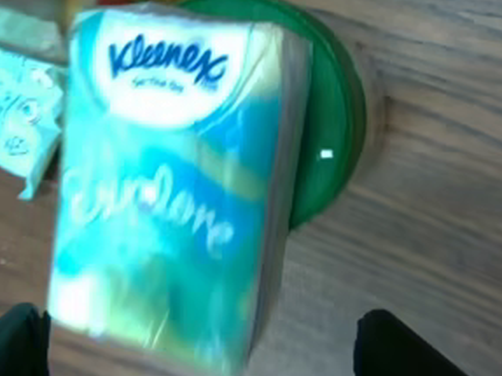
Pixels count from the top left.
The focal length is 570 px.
Operator: After a quarter turn to the right, which edge would the green lid be closer to, the bottom or top?
Robot: Bottom.
Operator: As the camera sees it, on which side, left or right, is the teal packet @ (x=189, y=81) free to be touched without a sideways swipe also catching the green lid?
Robot: Left.
